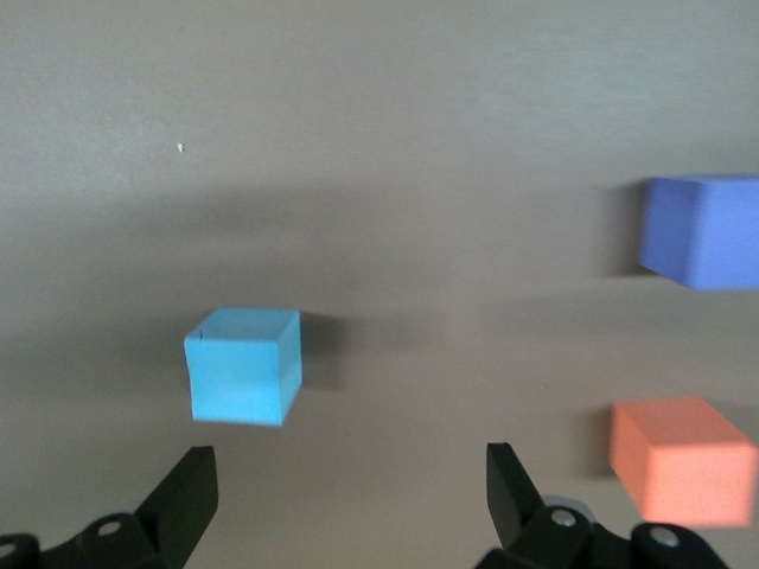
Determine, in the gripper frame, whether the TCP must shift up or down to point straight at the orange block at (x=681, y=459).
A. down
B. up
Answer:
A
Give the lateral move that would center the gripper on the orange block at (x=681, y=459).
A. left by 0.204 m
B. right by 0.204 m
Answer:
B
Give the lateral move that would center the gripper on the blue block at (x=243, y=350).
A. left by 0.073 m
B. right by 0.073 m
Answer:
A
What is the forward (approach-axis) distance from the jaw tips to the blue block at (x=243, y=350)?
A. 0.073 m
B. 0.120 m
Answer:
B
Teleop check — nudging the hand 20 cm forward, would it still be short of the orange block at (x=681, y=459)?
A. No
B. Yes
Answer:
A
